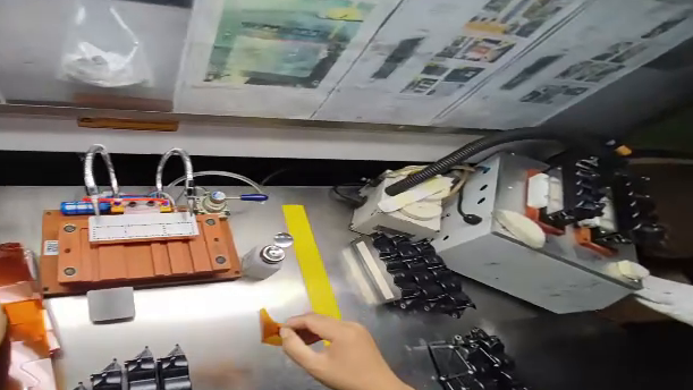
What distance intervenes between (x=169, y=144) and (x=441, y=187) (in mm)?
543

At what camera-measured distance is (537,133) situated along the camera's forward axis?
0.849m

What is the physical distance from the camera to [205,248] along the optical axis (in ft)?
1.725

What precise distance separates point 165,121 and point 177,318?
0.410m

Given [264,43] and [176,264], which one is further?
[176,264]

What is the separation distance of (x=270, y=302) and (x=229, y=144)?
0.372 m

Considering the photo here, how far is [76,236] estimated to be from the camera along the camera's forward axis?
43.0 centimetres

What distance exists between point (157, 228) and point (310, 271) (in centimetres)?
31.7

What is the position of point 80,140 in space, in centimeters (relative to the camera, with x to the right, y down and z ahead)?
(-37.5, -11.5, 44.2)

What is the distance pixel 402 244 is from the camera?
2.503 feet

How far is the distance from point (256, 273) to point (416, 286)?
291 mm

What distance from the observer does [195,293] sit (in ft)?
1.865

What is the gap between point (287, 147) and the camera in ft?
2.029

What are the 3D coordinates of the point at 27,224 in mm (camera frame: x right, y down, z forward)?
(-517, 56, 458)

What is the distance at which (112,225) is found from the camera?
450 mm

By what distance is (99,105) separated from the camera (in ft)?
1.341

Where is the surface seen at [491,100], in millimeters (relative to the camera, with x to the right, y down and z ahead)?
(199, -185, 694)

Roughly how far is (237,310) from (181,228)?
0.217 meters

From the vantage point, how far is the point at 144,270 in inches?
18.11
